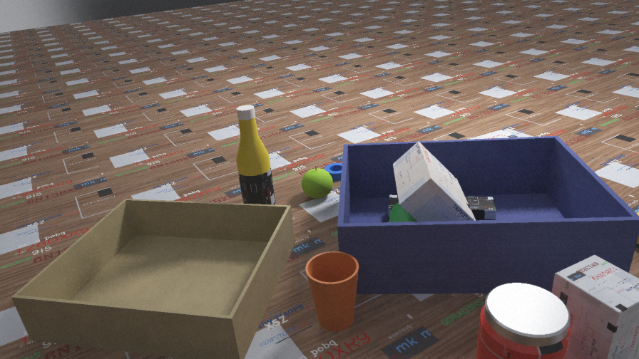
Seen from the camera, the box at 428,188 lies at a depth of 0.680 m.
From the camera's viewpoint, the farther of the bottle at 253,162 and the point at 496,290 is the bottle at 253,162.
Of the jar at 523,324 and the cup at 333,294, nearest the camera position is the jar.
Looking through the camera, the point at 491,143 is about 0.896 m away.
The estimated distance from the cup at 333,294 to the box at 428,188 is 0.206 m.
